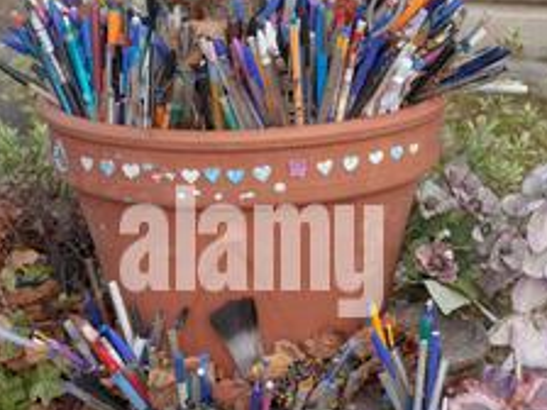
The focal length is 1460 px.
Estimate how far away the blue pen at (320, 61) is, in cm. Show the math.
Edge pixels: (318, 2), (317, 120)
Real size parallel to the image plane: about 15.0 cm
Size in the image = sqrt((318 - 317)^2 + (120 - 2)^2) = 118 px
Distance from the camera = focal length * real size / size in the image = 1460 * 15.0 / 118 = 185.6 cm
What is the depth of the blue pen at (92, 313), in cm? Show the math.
Edge pixels: (84, 296), (100, 328)
Real size parallel to the image plane: about 5.1 cm
Size in the image = sqrt((100 - 84)^2 + (328 - 296)^2) = 36 px
Distance from the camera = focal length * real size / size in the image = 1460 * 5.1 / 36 = 206.8 cm
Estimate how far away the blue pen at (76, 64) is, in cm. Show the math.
Edge pixels: (51, 0), (94, 116)
Real size parallel to the image plane: about 16.7 cm
Size in the image = sqrt((94 - 51)^2 + (116 - 0)^2) = 124 px
Distance from the camera = focal length * real size / size in the image = 1460 * 16.7 / 124 = 196.6 cm
